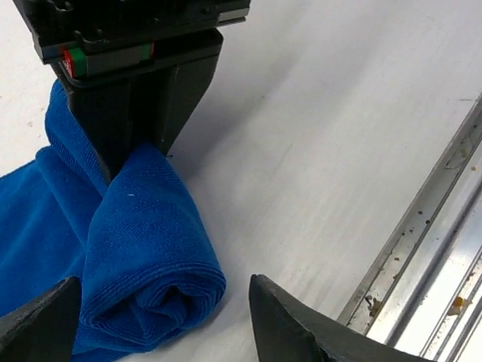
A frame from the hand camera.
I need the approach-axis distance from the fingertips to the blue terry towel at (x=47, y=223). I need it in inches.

Looking down the gripper's axis, the fingertips are behind the blue terry towel at (x=47, y=223) by 2.9 in.

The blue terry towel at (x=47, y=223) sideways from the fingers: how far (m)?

The arm's lateral step to align the jaws with the blue terry towel at (x=47, y=223) is 0.076 m to the left.

